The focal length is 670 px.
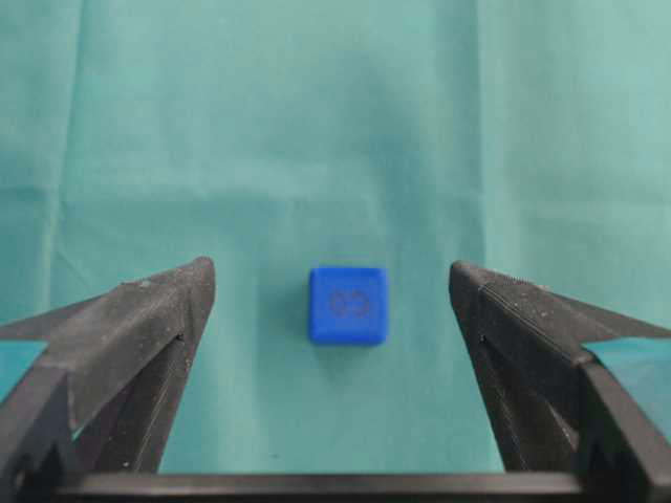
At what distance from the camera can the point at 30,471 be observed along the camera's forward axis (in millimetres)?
84

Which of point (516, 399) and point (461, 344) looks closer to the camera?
point (516, 399)

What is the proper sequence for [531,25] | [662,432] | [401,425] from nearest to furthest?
[662,432] → [401,425] → [531,25]

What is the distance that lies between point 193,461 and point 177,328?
9.28 inches

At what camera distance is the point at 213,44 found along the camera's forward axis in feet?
1.280

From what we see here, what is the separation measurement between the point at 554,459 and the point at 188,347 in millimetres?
78

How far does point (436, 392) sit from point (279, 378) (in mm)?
84

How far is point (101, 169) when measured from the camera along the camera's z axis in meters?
0.377

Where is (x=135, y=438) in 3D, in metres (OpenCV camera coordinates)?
(-0.035, 0.036, 0.125)

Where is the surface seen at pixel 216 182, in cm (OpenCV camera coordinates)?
(-6.1, -3.7, 37.6)

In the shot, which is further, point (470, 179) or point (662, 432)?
point (470, 179)

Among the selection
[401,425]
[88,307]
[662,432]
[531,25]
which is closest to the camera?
[662,432]

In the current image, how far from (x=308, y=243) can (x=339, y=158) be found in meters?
0.052

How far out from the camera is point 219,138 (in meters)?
0.381

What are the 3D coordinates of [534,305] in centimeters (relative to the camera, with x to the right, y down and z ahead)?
(3.9, 1.1, 12.4)

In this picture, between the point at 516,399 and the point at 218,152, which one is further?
the point at 218,152

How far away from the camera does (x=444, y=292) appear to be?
1.202ft

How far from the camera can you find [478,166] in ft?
1.243

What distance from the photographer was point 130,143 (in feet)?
1.245

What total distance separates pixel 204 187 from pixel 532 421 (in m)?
0.277

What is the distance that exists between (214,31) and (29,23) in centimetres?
10.9

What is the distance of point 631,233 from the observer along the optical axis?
373mm

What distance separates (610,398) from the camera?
9.2 centimetres
